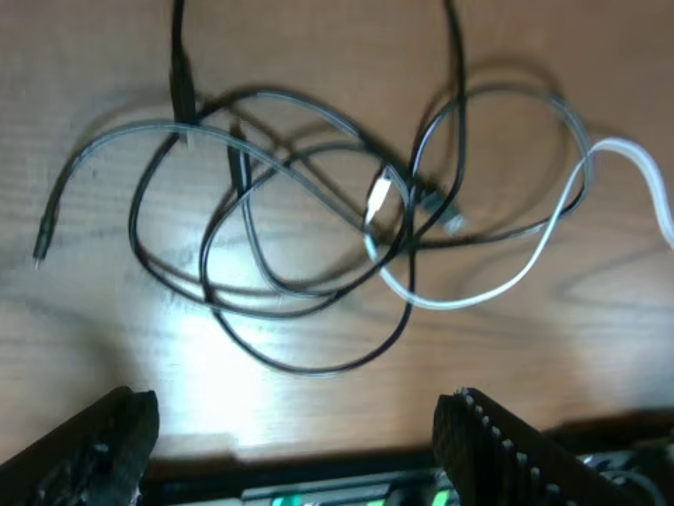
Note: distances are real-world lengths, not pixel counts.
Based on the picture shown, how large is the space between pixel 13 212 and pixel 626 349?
0.493 meters

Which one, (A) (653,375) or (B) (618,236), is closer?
(B) (618,236)

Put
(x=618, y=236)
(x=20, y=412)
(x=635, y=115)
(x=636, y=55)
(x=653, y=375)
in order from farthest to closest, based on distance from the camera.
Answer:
(x=653, y=375) > (x=618, y=236) > (x=635, y=115) > (x=636, y=55) > (x=20, y=412)

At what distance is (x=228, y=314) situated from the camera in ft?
0.958

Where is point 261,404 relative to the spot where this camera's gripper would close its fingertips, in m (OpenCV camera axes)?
(-0.047, 0.078, 0.239)

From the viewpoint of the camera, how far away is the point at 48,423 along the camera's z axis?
0.938ft

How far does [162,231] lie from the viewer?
254 millimetres

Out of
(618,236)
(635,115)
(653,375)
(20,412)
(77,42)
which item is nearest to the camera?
(77,42)

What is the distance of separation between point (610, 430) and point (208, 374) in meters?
0.412

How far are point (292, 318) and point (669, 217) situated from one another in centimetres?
30.4

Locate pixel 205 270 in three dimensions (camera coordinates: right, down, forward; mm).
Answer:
(-80, 11, 272)

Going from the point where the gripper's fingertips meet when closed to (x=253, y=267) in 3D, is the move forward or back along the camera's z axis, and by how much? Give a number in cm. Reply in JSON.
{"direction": "forward", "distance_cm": 18.8}

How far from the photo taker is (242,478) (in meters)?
0.355

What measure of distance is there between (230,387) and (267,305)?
2.78 inches

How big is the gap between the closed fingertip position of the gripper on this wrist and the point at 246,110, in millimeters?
187

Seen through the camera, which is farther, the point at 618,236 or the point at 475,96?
the point at 618,236

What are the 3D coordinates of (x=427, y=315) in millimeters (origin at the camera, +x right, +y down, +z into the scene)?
(66, 46, 345)

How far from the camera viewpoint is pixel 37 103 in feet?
0.682

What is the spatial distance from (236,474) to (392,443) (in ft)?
0.442

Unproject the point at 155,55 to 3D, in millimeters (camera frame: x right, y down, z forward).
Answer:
(-89, -97, 216)

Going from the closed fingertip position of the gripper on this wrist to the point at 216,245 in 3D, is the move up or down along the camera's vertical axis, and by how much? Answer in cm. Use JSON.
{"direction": "up", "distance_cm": 3.8}

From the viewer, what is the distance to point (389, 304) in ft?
1.078

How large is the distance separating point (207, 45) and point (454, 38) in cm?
13.6

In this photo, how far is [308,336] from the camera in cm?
32.0

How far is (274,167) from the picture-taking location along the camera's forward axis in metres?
0.258

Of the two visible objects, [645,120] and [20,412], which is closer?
[20,412]

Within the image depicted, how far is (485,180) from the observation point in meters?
0.307
